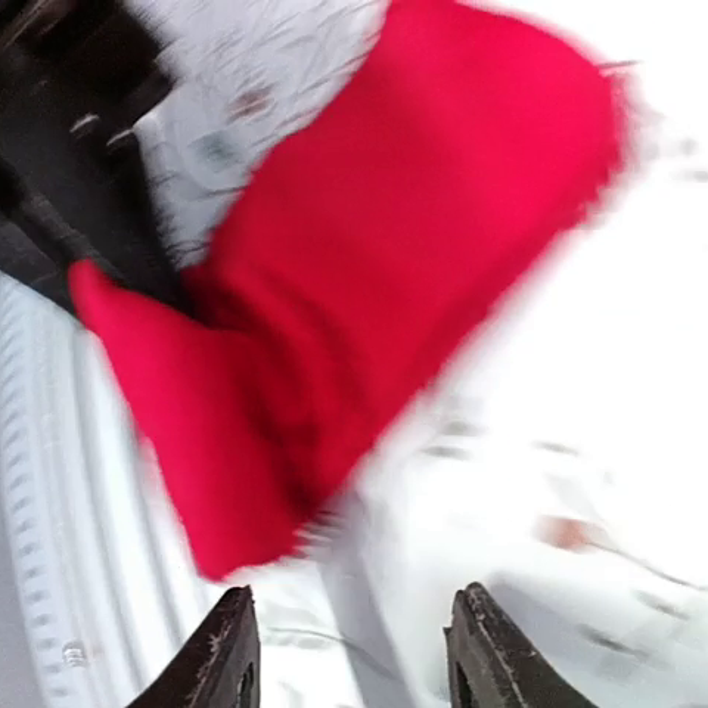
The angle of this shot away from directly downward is 32°.
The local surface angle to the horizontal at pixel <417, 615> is 0°.
